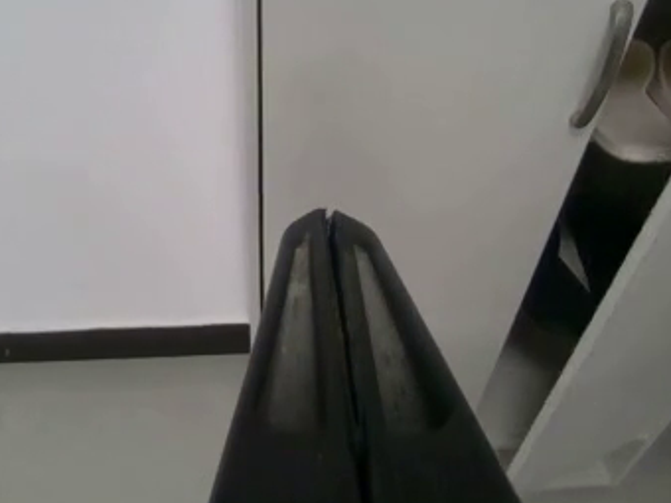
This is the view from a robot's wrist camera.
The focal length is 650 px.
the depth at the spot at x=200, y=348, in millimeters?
985 mm
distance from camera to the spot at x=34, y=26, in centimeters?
62.3 cm
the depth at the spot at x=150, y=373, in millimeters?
968 mm
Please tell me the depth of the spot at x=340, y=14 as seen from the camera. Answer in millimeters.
373 mm
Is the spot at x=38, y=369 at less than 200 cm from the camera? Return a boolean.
true
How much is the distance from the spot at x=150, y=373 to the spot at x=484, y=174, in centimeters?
66.7 cm
